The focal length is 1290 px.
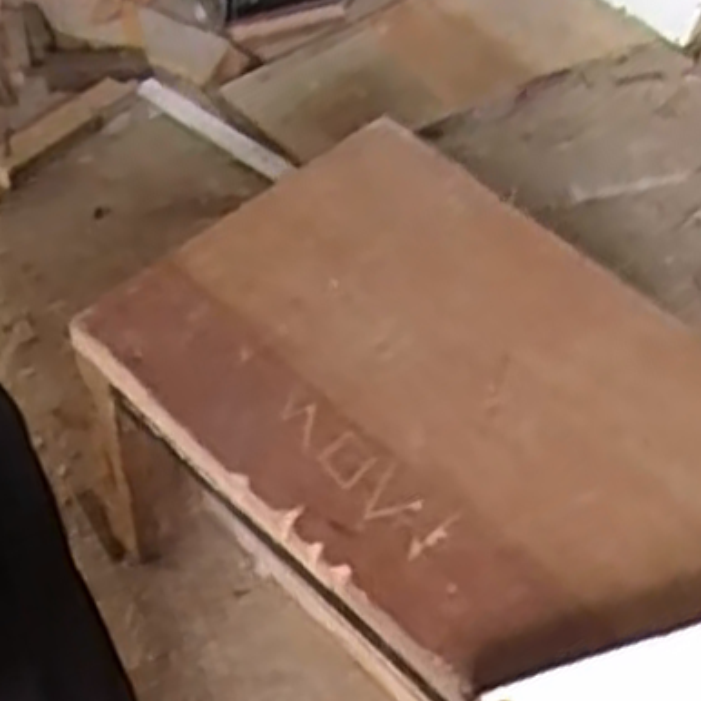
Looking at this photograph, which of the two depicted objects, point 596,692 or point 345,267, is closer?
point 596,692

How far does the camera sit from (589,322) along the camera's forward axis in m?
0.645

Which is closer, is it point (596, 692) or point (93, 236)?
point (596, 692)

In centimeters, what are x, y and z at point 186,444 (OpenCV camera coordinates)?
(-7.7, 4.3, 61.2)

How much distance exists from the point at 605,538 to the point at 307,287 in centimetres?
19.7

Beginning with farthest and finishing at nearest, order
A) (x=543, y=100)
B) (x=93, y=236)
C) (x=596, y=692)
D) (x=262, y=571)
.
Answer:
(x=543, y=100) > (x=93, y=236) > (x=262, y=571) > (x=596, y=692)

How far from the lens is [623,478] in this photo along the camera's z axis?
59.2 cm

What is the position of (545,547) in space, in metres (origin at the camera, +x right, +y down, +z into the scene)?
(0.086, 0.086, 0.574)

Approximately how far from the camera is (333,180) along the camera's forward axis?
696 millimetres

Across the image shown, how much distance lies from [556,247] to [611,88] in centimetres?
45.1

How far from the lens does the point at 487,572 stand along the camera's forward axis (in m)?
0.566

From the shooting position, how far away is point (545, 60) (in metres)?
1.080

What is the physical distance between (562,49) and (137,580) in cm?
58.2

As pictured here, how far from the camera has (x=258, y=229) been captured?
0.683 m

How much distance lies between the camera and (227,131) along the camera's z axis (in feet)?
3.365

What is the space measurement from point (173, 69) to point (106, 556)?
441 millimetres

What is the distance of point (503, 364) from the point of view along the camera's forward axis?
62.9 cm

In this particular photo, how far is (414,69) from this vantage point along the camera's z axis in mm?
1052

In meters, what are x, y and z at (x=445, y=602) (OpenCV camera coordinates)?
(0.040, 0.105, 0.556)

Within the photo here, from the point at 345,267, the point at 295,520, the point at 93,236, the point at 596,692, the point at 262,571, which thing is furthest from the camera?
the point at 93,236

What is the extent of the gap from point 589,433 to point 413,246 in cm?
14.3

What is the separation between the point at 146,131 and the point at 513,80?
1.006ft

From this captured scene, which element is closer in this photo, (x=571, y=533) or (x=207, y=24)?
(x=571, y=533)
